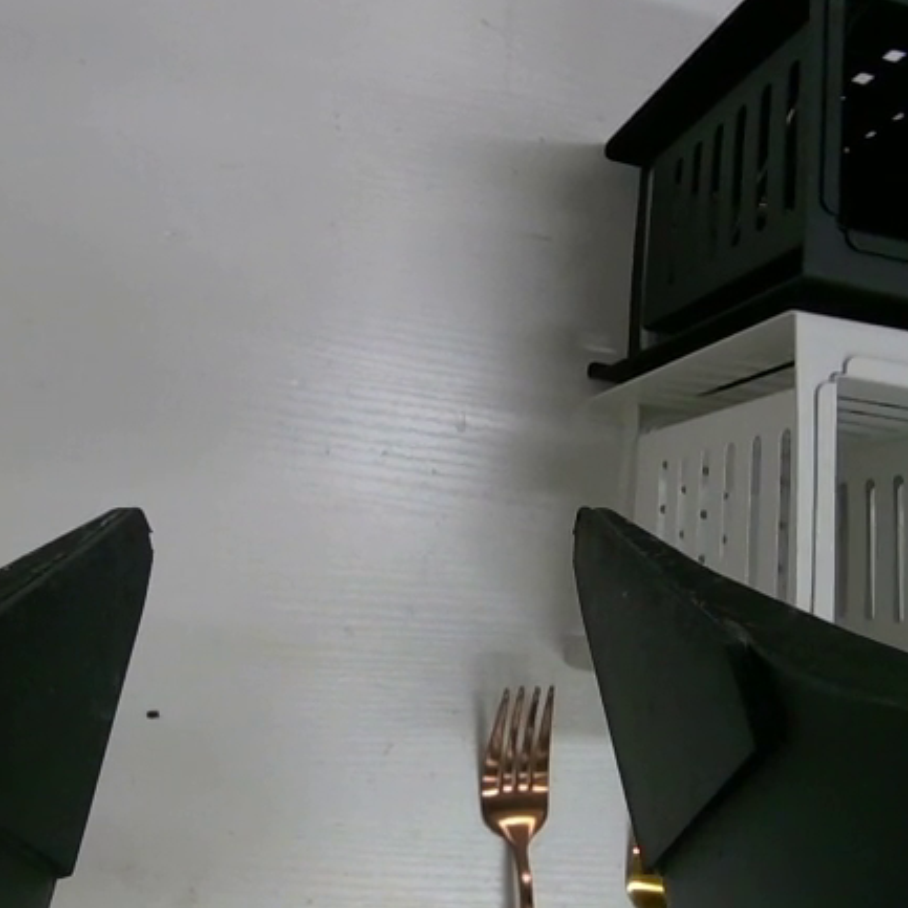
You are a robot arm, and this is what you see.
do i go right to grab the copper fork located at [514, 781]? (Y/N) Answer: Y
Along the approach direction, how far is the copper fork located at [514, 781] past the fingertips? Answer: 1.2 cm
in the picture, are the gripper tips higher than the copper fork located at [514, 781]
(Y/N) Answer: Y
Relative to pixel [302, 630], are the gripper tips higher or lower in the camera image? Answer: higher
